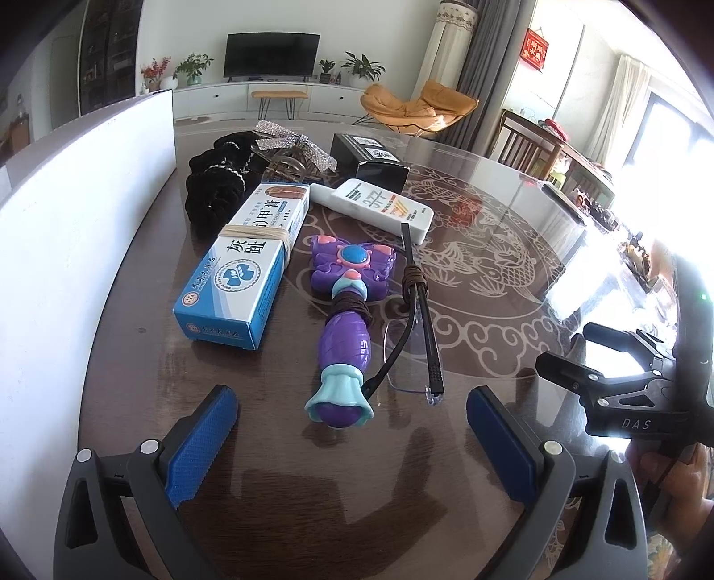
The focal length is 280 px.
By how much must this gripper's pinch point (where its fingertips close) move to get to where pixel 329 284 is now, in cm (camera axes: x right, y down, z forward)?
(-1.1, -4.8, 2.0)

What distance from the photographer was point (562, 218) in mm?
431

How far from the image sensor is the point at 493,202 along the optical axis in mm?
339

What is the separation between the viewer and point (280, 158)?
192mm

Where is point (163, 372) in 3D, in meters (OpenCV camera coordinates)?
(-0.095, 0.032, 0.114)

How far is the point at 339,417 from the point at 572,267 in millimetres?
382

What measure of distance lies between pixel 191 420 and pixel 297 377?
59 mm

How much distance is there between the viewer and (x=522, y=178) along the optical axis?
537 mm

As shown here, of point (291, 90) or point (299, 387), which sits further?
point (291, 90)

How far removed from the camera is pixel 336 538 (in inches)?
3.32

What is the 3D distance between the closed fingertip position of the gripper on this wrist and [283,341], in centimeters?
4.0

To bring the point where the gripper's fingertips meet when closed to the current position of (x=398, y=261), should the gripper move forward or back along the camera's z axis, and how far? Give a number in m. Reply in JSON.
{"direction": "forward", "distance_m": 0.067}

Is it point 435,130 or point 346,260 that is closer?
point 346,260

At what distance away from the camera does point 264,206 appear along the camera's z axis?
0.545 feet

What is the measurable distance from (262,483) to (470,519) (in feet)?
0.326

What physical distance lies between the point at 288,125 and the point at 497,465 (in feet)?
1.687

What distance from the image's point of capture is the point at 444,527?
9.1 centimetres

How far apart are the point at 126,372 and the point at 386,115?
80.61 inches

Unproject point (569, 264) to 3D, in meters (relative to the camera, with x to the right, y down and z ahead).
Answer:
(0.309, -0.064, 0.288)

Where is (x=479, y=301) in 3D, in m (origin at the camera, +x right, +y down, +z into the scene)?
(0.098, -0.006, 0.190)

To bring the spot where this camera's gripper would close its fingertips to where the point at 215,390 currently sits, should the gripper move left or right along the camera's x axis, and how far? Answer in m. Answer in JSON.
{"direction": "left", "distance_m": 0.054}

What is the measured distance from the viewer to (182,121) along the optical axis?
177.5 centimetres

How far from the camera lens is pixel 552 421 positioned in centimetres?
13.4

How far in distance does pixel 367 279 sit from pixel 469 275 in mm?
105

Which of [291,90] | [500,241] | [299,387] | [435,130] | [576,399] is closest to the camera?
[299,387]

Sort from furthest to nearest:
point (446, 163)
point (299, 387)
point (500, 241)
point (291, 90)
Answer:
point (291, 90) > point (446, 163) > point (500, 241) > point (299, 387)

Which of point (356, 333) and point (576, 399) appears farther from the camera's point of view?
point (576, 399)
